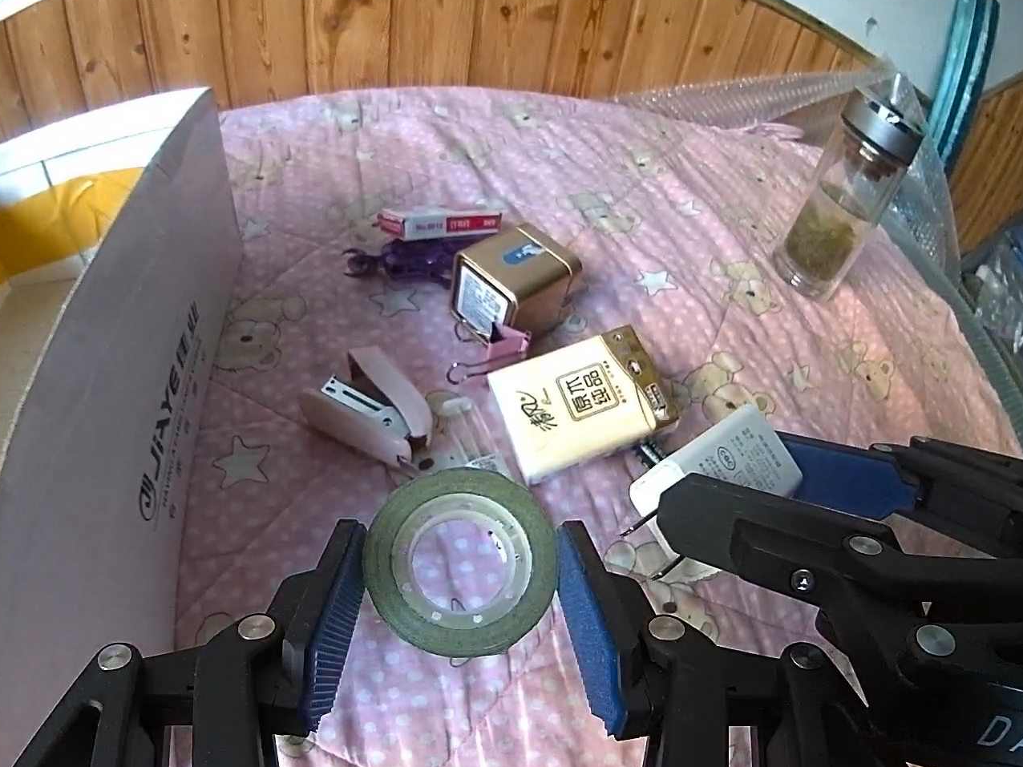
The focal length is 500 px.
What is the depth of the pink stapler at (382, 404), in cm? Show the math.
True span ≈ 4.1 cm
Opposite edges: (341, 442), (409, 381)
Apparent span = √((409 - 341)² + (442 - 381)²) = 91 px
Depth = focal length · true span / apparent span = 500 · 4.1 / 91 = 22.5 cm
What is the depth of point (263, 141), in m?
0.40
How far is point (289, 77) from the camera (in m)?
0.44
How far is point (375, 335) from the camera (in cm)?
26.5
